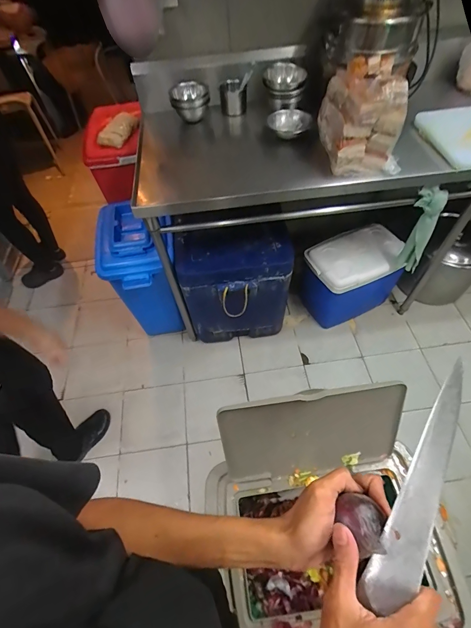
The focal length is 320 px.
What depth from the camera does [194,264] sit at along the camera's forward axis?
123.6cm

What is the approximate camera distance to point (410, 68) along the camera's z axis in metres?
1.167

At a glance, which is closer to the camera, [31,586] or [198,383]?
[31,586]

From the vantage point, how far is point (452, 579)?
0.557m

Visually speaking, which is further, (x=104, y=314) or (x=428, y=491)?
(x=104, y=314)

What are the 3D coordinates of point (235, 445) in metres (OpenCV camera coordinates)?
(-0.002, 0.272, 0.636)

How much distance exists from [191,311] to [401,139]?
3.459ft

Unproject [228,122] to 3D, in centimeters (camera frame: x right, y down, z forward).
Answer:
(-2.7, -77.0, 134.2)

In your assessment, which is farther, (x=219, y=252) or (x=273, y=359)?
(x=273, y=359)

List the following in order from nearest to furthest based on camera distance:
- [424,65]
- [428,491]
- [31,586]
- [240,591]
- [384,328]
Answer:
[31,586]
[428,491]
[240,591]
[424,65]
[384,328]

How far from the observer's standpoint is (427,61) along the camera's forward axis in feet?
3.918

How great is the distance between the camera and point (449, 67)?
4.450ft

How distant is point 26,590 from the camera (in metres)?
0.177

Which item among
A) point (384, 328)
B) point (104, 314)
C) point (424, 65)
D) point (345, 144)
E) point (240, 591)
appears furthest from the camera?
point (104, 314)

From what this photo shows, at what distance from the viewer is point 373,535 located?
0.262 m

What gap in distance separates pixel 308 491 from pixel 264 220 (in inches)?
38.67

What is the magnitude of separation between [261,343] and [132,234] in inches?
31.06

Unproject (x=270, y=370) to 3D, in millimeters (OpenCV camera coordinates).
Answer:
(172, 283, 1534)

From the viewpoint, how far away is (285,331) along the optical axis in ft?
5.327

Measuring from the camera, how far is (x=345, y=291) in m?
1.436

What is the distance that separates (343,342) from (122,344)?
1163 mm

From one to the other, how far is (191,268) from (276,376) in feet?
2.190

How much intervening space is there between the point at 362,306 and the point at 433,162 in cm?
66.9
